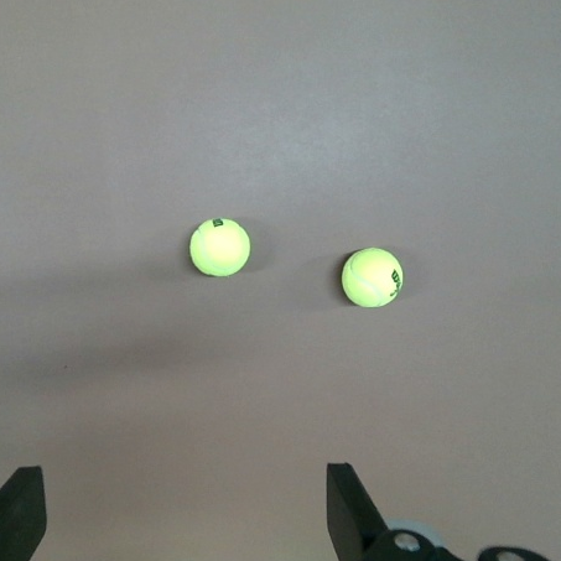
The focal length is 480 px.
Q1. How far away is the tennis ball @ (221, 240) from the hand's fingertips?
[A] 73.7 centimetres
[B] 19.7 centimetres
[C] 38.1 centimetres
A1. C

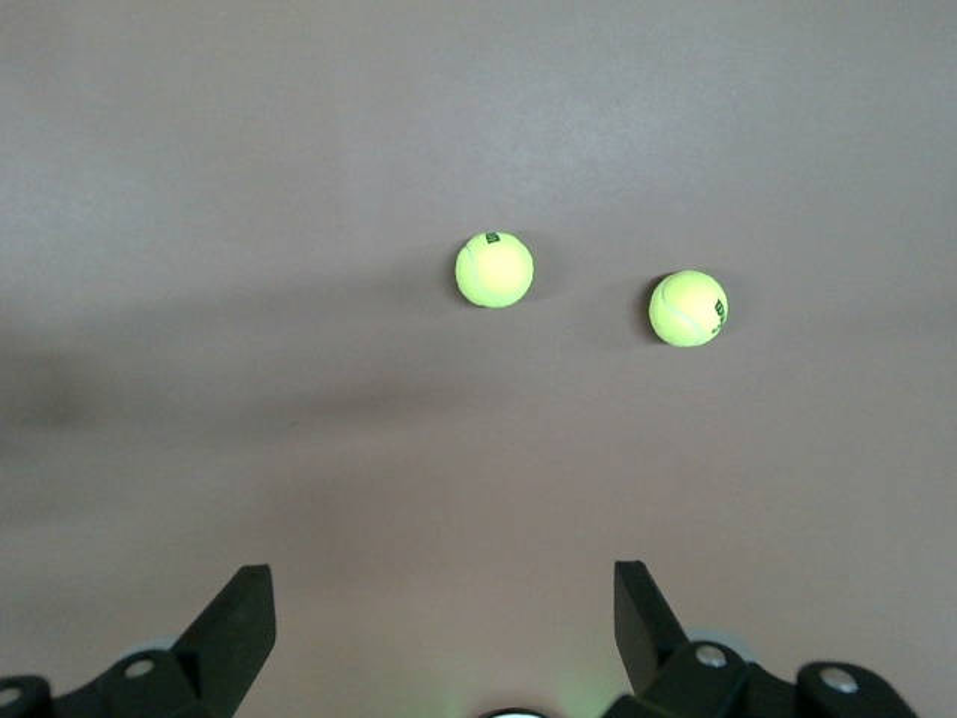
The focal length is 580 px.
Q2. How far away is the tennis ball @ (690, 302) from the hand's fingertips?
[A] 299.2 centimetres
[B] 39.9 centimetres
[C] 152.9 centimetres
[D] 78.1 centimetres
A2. B

